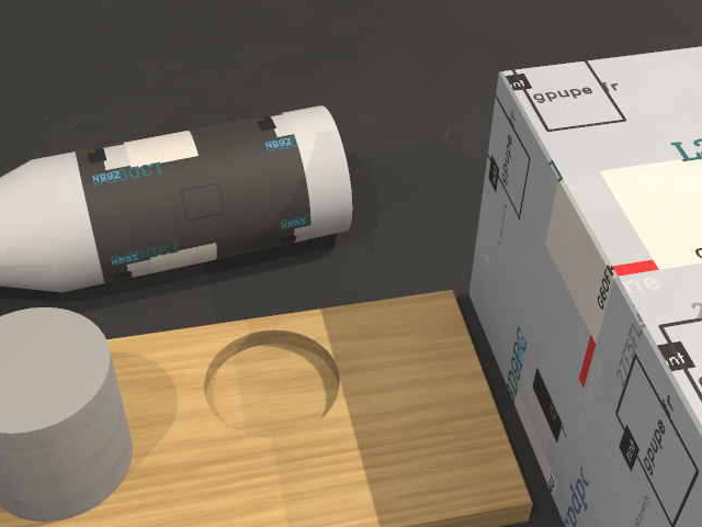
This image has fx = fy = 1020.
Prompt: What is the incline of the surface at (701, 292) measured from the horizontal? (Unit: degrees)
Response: 0°.

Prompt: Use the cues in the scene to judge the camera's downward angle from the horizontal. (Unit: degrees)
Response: 45°.

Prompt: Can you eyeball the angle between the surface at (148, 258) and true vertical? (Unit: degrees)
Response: 7°.

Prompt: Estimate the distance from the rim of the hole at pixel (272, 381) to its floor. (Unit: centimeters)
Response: 0.7 centimeters.

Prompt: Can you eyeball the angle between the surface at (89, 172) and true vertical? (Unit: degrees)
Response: 80°.

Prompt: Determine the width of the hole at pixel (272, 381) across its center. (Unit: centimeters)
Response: 4.2 centimeters.

